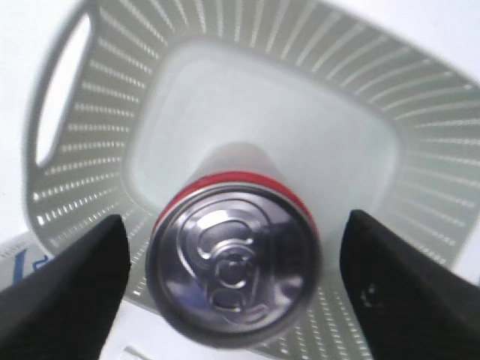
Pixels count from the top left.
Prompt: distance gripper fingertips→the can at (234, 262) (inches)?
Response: approximately 0.7 inches

